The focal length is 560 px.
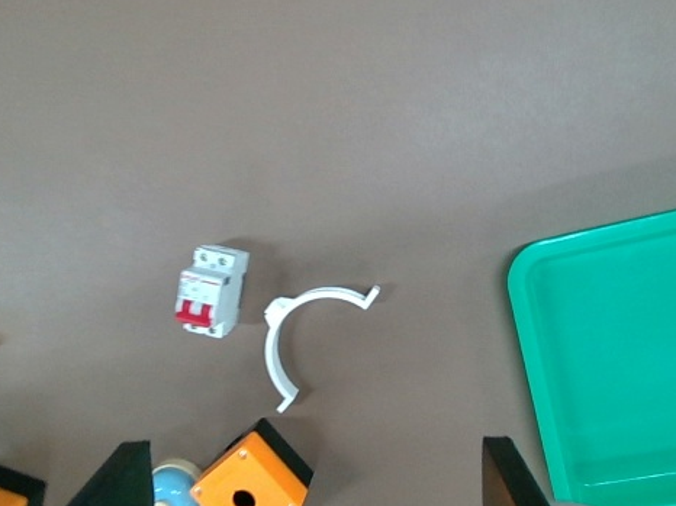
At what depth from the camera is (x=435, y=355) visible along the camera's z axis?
0.521m

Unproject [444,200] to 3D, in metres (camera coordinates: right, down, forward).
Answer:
(0.095, -0.047, 0.499)

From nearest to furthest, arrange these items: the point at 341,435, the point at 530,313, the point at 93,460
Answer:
the point at 530,313 → the point at 341,435 → the point at 93,460

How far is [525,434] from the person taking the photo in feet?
1.698

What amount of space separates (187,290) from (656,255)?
403 millimetres

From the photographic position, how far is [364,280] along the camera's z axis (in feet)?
1.714

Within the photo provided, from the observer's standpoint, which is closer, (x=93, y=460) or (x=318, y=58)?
(x=318, y=58)

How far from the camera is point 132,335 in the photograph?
1.876 ft

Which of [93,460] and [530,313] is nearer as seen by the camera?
[530,313]

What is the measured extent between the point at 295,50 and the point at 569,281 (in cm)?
32.0

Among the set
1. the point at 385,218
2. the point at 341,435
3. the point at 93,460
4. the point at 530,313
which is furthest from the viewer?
the point at 93,460

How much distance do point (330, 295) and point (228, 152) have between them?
0.163m

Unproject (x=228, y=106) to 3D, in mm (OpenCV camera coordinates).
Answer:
(-101, -136, 520)

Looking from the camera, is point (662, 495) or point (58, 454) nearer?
point (662, 495)

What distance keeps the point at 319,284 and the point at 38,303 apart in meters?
0.297

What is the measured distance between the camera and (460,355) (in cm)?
51.7

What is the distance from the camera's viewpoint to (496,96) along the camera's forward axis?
1.570ft

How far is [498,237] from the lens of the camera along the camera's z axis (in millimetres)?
496

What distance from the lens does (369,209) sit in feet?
1.681

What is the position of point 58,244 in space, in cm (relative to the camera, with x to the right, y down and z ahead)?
(-28.1, -0.9, 57.1)

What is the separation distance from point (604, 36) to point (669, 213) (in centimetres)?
15.7

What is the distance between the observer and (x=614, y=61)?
0.458 m

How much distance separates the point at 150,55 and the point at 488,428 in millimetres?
471
